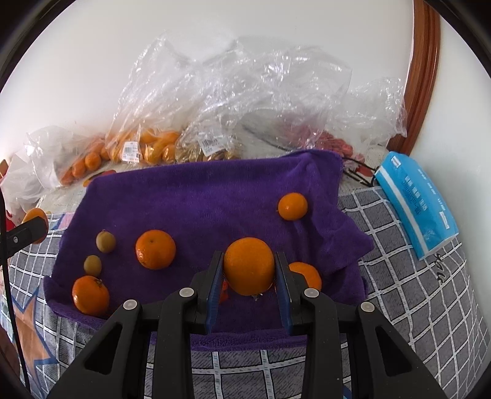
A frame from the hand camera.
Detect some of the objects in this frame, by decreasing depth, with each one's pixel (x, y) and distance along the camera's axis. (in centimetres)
clear plastic bag: [369, 114], 27.7 cm
purple towel: [206, 207], 23.0 cm
clear plastic bag: [297, 88], 19.1 cm

